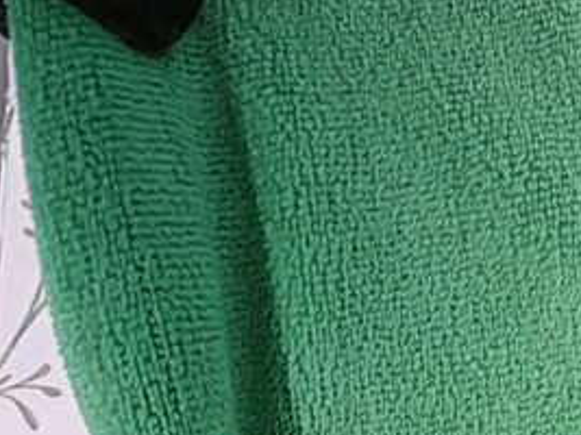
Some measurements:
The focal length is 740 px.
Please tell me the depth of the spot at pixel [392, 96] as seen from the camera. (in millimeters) 101 millimeters.
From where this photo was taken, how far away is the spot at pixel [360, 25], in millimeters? 102 millimeters.
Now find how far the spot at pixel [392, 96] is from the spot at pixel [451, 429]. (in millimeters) 45 millimeters.
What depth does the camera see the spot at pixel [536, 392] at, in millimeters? 92 millimeters.
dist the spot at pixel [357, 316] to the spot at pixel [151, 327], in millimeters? 28 millimeters.
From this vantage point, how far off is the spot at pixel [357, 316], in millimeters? 98 millimeters.
